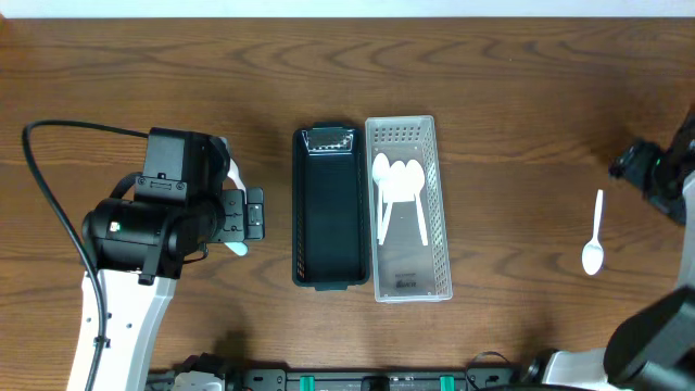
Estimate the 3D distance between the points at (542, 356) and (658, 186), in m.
0.288
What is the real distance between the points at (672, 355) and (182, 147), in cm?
47.8
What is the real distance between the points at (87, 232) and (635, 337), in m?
0.499
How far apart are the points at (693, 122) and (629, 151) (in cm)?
12.6
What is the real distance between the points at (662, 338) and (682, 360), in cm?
4.4
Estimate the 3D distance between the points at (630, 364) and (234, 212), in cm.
44.0
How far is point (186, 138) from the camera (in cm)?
47.4
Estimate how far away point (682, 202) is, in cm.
69.3
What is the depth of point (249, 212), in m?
0.616
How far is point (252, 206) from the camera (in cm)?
61.5
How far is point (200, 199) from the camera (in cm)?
54.7
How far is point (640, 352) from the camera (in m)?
0.440
